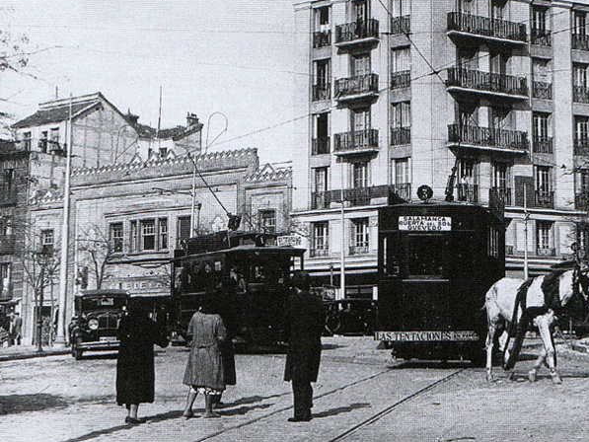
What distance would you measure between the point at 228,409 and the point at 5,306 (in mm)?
36911

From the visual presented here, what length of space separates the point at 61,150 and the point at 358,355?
30.6 metres

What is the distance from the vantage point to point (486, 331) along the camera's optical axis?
54.2 feet

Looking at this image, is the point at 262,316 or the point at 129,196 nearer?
the point at 262,316

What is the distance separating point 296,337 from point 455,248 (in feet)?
21.1

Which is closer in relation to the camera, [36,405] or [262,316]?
[36,405]

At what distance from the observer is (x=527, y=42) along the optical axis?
26.2 m

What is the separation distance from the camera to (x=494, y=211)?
1792 centimetres

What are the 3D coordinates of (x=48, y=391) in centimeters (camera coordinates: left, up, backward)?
(442, -307, -1515)

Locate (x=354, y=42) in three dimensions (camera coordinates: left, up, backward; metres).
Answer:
(-2.82, 8.32, -38.88)

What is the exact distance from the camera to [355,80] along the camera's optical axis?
40009 millimetres

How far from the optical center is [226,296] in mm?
22719

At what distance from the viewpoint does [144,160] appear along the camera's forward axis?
50.3 metres

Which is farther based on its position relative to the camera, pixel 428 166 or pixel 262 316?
pixel 428 166

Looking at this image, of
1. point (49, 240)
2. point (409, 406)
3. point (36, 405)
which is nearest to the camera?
point (409, 406)

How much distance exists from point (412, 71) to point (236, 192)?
38.5 feet

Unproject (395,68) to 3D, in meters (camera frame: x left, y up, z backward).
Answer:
(-4.81, 7.28, -39.65)

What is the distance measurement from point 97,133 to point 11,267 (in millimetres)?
9416

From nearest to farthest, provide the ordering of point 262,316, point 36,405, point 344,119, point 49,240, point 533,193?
point 36,405 → point 262,316 → point 533,193 → point 344,119 → point 49,240

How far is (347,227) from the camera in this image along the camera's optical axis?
41.3 m

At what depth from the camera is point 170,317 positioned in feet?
93.9

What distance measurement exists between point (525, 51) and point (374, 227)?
12.5 metres

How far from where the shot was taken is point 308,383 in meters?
10.4
